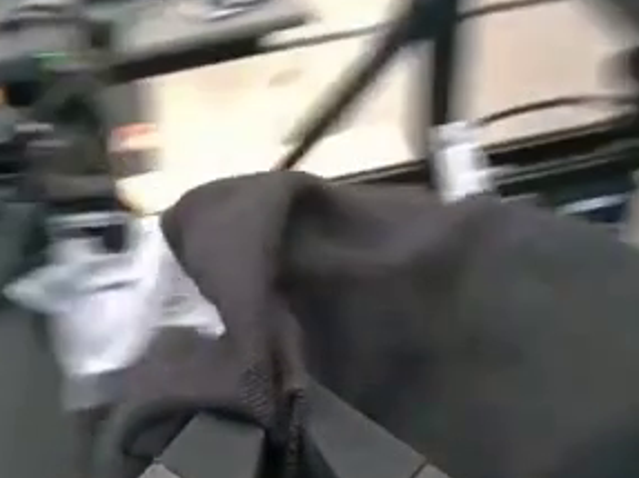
Q: Report the depth value at point (225, 147). Give it in centimeters. Answer in a sentence.
A: Looking through the camera, point (225, 147) is about 92.8 centimeters away.
Q: Distance of point (3, 54) from the lens (centimeters)? Answer in a sentence.
A: Point (3, 54) lies at roughly 50.5 centimeters from the camera.
Q: If I'm looking through this camera, how far away is point (261, 14) (centimeters)? Answer in a sentence.
A: The estimated depth of point (261, 14) from the camera is 106.4 centimeters.
Q: camera to point (163, 167) distance pls
Give it in centimeters. Answer in a sentence.
A: Point (163, 167) is at a depth of 89.5 centimeters.
Q: Is point (14, 52) less than 28 centimeters away from where the picture was taken?
A: Nope.
